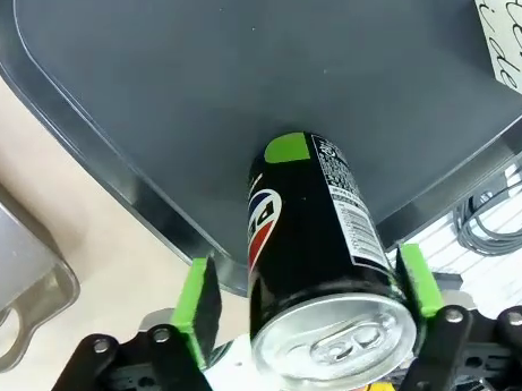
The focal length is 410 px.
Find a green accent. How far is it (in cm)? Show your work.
Pixel: (290, 147)
Edges: (265, 150), (307, 145)
Apparent size = √((307 - 265)² + (150 - 145)²) = 42 px
True size ≈ 2.1 cm
Depth = focal length × true size / apparent size = 410 × 2.1 / 42 = 20.5 cm
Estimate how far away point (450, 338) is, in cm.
8.9
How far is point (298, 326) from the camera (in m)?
0.108
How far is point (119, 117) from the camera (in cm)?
19.8
